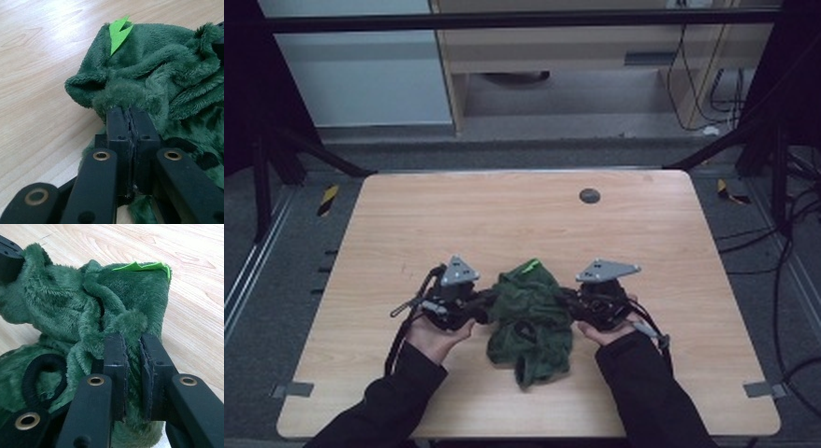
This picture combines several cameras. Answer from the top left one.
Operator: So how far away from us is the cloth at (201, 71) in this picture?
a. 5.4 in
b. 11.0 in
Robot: a
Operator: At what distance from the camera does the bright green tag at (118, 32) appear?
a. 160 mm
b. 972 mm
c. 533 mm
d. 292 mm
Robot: a
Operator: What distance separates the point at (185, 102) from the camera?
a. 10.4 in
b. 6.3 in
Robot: b
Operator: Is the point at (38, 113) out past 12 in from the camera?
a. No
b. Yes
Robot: a
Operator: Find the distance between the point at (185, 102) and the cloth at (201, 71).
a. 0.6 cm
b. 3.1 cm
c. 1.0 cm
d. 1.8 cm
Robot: b
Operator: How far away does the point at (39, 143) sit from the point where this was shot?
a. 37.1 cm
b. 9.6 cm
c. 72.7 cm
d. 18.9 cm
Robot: d
